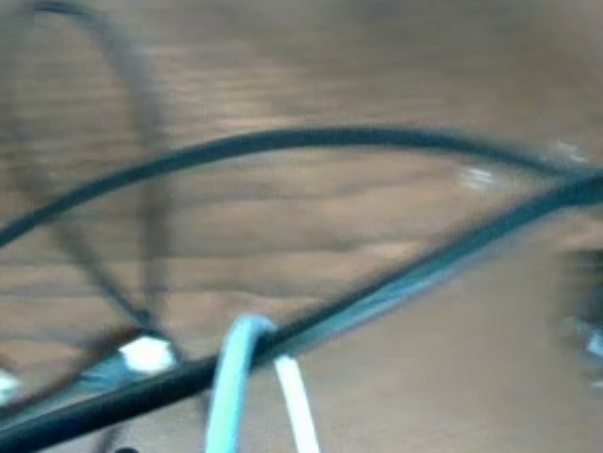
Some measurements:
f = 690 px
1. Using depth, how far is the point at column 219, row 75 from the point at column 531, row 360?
208 millimetres
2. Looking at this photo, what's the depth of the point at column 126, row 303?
277 millimetres
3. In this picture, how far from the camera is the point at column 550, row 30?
426 millimetres
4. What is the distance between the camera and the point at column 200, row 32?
323 millimetres
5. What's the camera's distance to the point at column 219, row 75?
323 millimetres
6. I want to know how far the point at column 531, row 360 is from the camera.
364 millimetres
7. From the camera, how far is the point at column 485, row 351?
353 millimetres
